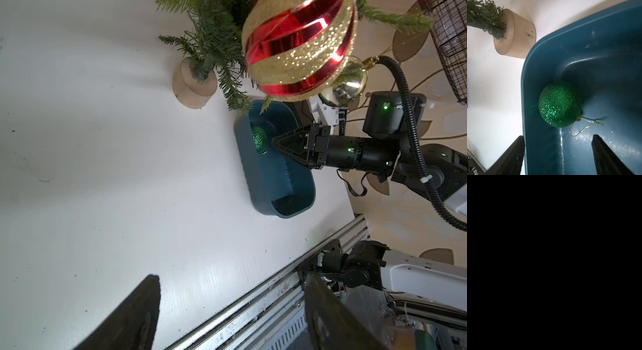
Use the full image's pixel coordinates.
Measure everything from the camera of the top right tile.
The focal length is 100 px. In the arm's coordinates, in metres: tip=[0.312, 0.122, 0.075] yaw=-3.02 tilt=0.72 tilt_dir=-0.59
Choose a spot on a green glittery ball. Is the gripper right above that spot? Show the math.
Green glittery ball: at (560, 104)
Going straight down, the gripper lands at: (580, 120)
Error right in the picture ≈ -0.005 m
Error up in the picture ≈ 0.030 m
Picture right, in the arm's axes = (cos(yaw), sin(yaw)) = (cos(-3.02), sin(-3.02)) = (-0.993, -0.121)
Picture up, in the arm's axes = (-sin(yaw), cos(yaw)) = (0.121, -0.993)
Move = error right · picture right + error up · picture up = -0.005 · (-0.993, -0.121) + 0.030 · (0.121, -0.993) = (0.009, -0.029) m
Goal = tip + move = (0.312, 0.122) + (0.009, -0.029) = (0.321, 0.093) m
Length of the move = √(0.009² + (-0.029)²) = 0.030 m
Lined up (within 0.02 m)? 0.030 ≥ 0.02, so no
